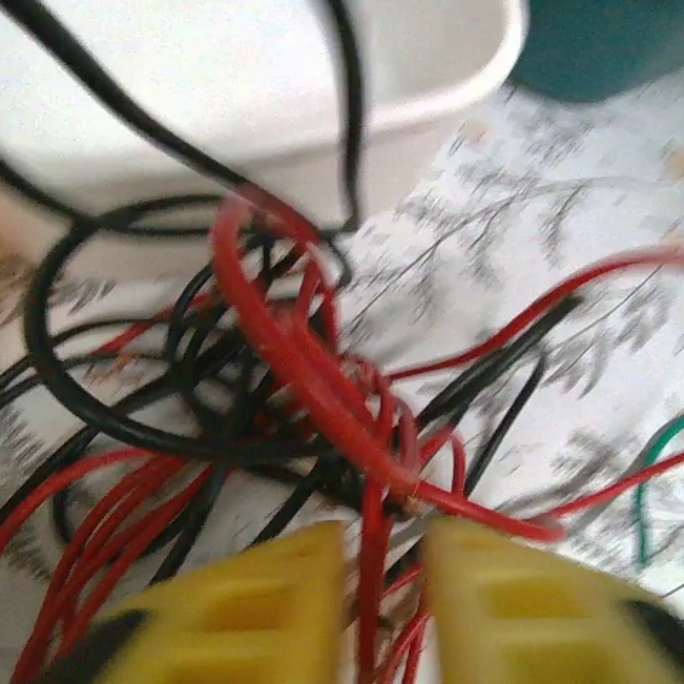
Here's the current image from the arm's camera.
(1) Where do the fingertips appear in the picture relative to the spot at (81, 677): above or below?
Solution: In the picture, the fingertips are above the spot at (81, 677).
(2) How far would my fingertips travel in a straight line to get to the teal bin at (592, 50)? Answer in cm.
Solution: 19.0 centimeters in a straight line.
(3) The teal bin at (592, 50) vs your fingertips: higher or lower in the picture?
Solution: In the picture, the teal bin at (592, 50) appears higher than the fingertips.
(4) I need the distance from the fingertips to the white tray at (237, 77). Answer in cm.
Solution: It measures 17.7 centimeters.
